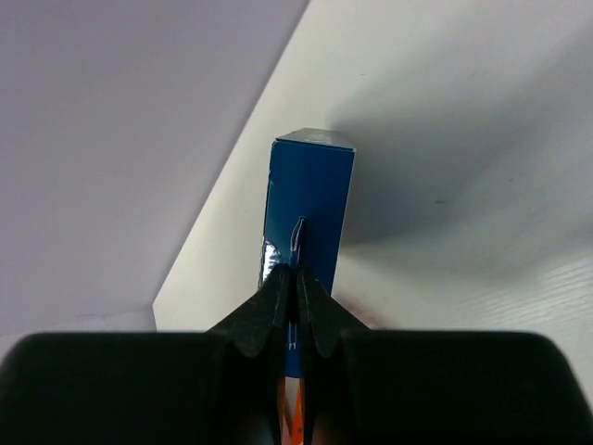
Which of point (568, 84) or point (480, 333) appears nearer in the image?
point (480, 333)

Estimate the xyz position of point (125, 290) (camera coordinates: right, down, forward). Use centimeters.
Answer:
(-41.5, 17.0, 89.1)

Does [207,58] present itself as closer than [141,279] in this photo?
Yes

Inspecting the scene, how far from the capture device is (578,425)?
1.12 inches

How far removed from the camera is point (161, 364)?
0.104 ft

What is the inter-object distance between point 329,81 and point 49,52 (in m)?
0.255

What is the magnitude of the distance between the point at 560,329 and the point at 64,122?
18.68 inches

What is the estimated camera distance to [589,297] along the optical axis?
0.581 feet

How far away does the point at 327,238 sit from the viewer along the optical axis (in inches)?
5.88

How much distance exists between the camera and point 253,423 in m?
0.064

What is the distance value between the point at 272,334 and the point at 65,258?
28.02 inches

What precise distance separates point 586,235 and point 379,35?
0.201 meters

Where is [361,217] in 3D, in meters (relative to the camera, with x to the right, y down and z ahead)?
(0.057, -0.003, 0.309)

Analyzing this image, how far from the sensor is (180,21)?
342 millimetres

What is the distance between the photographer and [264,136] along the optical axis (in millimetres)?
444

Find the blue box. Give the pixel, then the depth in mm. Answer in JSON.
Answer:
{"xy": [310, 199], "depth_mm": 148}

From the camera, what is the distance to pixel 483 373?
3.1 centimetres
